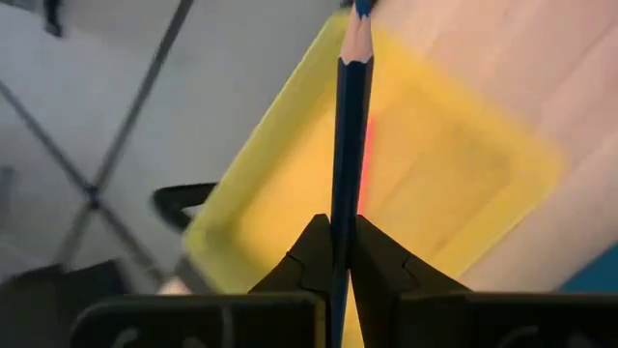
From the camera's point of view, is the dark blue pencil located at (x=349, y=126) or the surface at (x=144, y=221) farther away?
the surface at (x=144, y=221)
Tell me how far into the scene the surface at (x=166, y=46) sits, measured from the camera.
1.47 metres
whether the surface at (x=325, y=227) is farther from the viewer than the surface at (x=84, y=197)
Reply YES or NO.
NO
Not the pixel distance, the real one: how far is the surface at (x=325, y=227) from the dark blue pencil located at (x=349, y=126)?
0.03 metres
